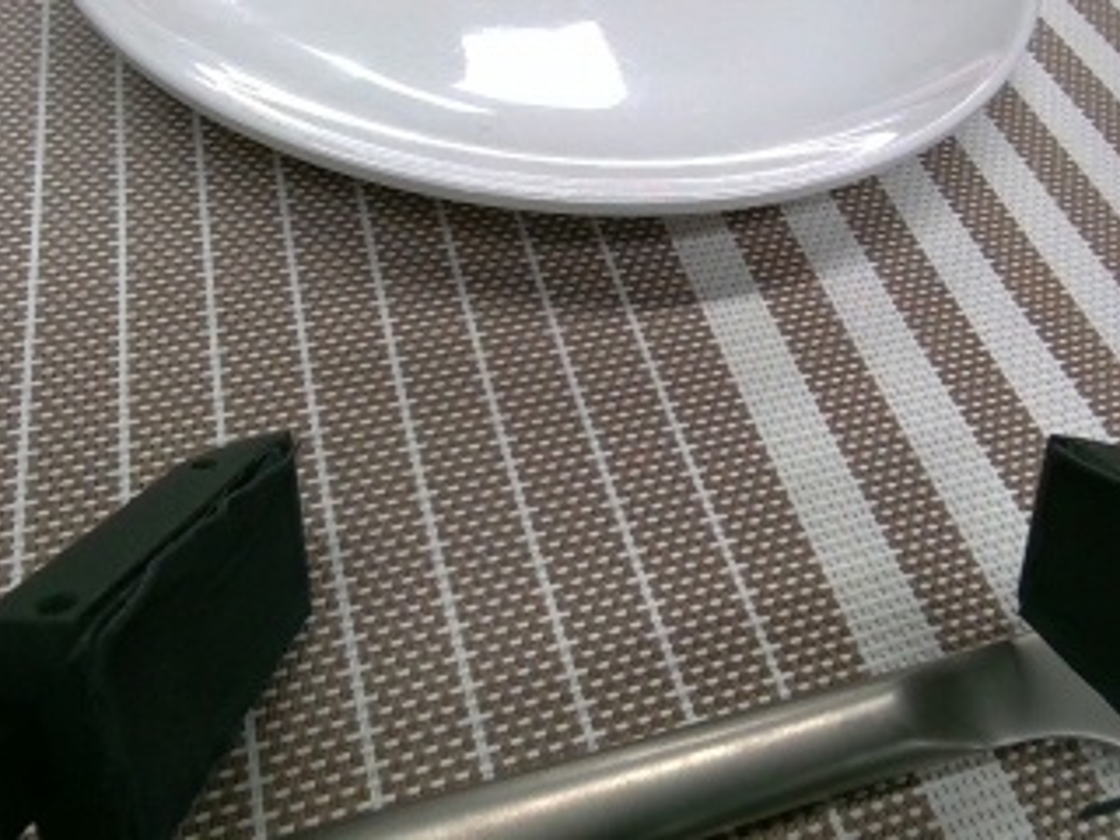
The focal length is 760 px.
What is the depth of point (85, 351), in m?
0.112
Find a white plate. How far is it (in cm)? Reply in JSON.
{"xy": [575, 106], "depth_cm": 14.4}
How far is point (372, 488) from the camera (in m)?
0.106
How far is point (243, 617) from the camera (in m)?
0.072
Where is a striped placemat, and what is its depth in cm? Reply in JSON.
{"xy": [673, 432], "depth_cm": 11.5}
